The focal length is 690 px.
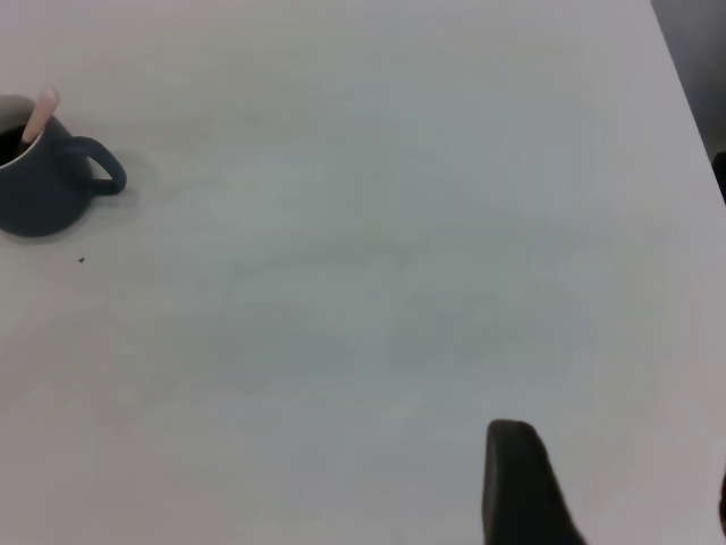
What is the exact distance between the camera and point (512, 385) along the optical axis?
490 mm

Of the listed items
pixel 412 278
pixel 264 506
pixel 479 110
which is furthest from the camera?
pixel 479 110

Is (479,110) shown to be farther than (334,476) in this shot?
Yes

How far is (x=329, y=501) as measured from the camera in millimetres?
457

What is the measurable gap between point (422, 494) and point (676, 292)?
0.803 ft

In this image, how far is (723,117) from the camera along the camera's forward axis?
1198 millimetres

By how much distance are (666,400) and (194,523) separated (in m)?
0.330

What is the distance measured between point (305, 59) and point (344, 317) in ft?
0.898

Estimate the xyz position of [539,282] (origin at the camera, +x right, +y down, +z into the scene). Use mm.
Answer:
(140, 3, 530)

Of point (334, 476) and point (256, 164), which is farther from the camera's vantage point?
point (256, 164)

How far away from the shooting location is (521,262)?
0.538m

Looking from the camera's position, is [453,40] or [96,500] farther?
[453,40]

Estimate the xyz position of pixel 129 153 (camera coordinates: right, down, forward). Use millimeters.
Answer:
(-199, -109, 608)

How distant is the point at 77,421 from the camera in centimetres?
49.2

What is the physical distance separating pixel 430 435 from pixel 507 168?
0.787 feet

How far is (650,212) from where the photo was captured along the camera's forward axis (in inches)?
21.86

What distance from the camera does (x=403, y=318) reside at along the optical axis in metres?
0.520

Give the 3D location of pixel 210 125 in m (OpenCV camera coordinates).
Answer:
(-0.131, -0.137, 0.619)

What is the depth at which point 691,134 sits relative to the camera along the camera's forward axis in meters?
0.592

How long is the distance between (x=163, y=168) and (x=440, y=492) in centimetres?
35.3

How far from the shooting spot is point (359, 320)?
0.520 m

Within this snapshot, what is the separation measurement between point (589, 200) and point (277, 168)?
0.261m

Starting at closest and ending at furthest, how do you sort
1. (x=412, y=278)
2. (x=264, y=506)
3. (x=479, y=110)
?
1. (x=264, y=506)
2. (x=412, y=278)
3. (x=479, y=110)
